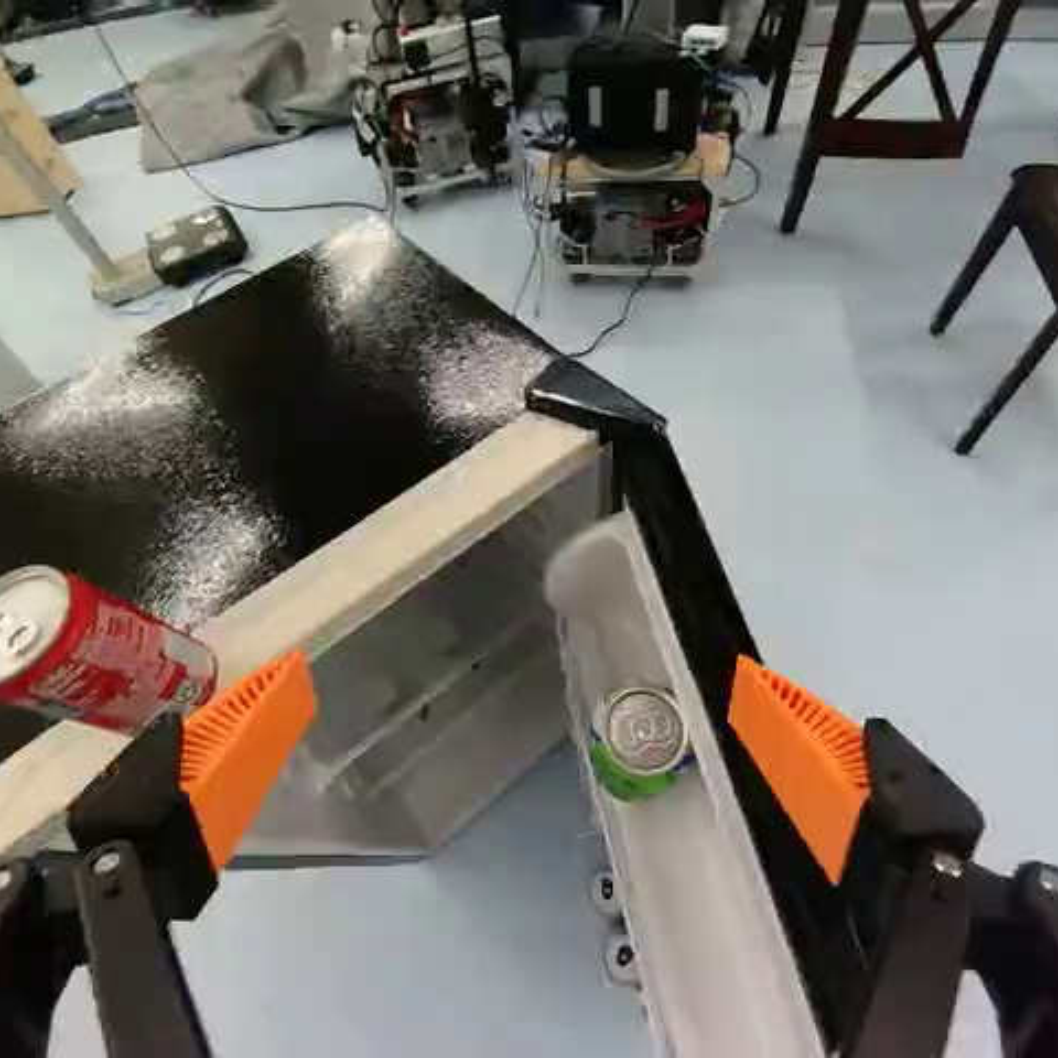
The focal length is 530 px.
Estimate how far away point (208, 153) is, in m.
2.649
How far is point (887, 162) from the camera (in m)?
1.926
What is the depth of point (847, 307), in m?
1.554
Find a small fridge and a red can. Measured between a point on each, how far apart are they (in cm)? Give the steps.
Small fridge: pixel (155, 441), depth ≈ 42.1 cm
Red can: pixel (122, 660), depth ≈ 26.3 cm
Difference across the image ≈ 17.0 cm
Depth difference = 42.1 - 26.3 = 15.8 cm
Distance = √(difference across the image² + depth difference²) = √(17.0² + 15.8²) = 23.2 cm
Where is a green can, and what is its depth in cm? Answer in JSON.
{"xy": [642, 741], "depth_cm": 31.1}
